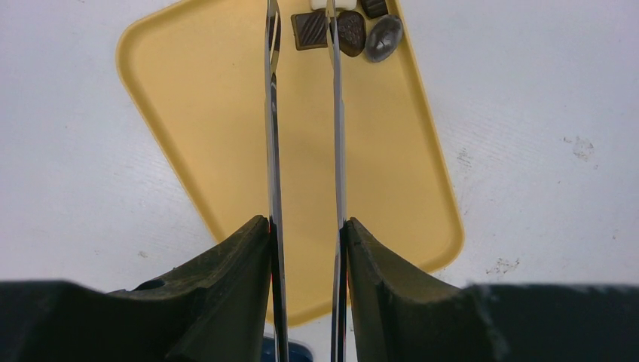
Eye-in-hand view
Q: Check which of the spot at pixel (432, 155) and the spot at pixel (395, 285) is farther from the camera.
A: spot at pixel (432, 155)
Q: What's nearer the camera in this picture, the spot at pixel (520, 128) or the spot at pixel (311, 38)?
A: spot at pixel (311, 38)
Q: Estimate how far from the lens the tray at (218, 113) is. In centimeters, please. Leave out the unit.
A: 27.9
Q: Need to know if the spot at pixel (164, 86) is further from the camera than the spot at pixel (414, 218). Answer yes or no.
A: no
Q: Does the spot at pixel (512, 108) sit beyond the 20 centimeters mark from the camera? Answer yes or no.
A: yes
